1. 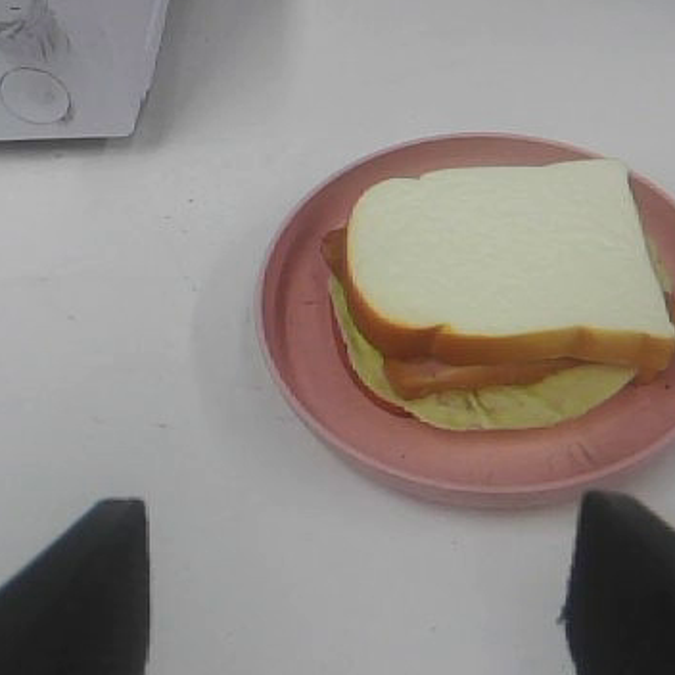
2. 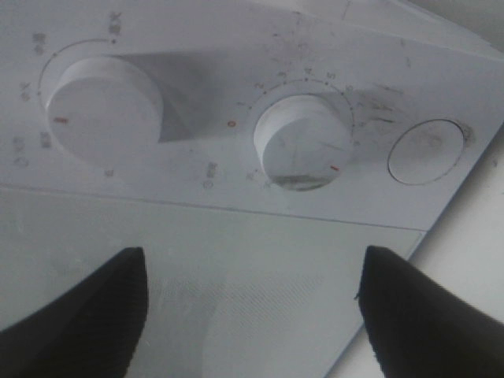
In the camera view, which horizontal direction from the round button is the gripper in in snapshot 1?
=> right
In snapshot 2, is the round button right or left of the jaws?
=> right
